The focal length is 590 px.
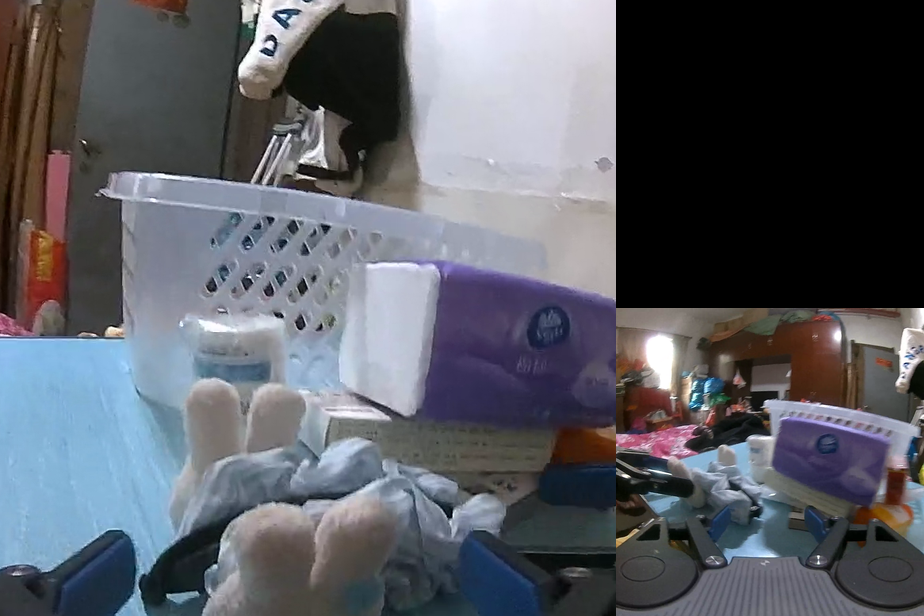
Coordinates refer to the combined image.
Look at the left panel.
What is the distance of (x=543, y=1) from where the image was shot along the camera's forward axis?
44.03 inches

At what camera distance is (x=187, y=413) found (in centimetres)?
19.7

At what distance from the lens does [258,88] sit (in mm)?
1381

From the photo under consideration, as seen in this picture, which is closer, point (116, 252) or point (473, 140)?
point (473, 140)

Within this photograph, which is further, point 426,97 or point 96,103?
point 96,103

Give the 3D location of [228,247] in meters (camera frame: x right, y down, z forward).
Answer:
(-0.041, -0.032, 0.305)

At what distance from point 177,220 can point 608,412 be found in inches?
9.25

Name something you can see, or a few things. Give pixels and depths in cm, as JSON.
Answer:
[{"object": "flat box", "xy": [439, 443], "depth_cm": 25.9}, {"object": "white roll", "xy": [231, 349], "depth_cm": 24.4}, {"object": "purple tissue pack", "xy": [494, 349], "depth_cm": 23.9}, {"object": "white slotted basket", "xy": [264, 254], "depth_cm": 31.2}, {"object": "blue-and-cream plush bunny", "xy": [297, 557], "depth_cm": 13.5}]

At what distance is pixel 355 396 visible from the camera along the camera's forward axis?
0.296 meters

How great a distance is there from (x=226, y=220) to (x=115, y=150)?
256.8 cm

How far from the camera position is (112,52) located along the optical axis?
8.188ft

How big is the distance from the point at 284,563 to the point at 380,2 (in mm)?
1725

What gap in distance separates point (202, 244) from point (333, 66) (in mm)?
1286

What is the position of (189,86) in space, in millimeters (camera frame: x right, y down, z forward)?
(-563, -1099, 2715)

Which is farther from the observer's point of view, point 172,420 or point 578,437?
point 172,420

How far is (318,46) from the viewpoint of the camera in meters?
1.401

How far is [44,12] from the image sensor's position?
240.5cm

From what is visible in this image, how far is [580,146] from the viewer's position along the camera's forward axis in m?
1.053
